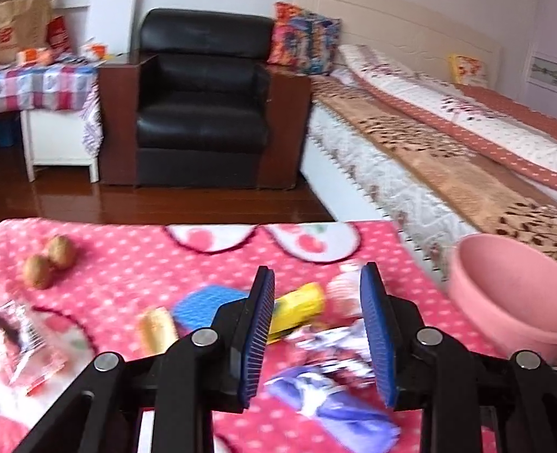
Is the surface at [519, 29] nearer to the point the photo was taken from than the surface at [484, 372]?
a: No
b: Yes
a
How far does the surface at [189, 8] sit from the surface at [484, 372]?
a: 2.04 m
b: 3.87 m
a
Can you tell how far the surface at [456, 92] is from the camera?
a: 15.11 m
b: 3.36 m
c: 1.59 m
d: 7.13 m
c
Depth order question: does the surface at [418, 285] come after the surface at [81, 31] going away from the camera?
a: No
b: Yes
a
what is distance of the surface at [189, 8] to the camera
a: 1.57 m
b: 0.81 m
a
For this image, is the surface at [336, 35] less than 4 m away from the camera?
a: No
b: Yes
b
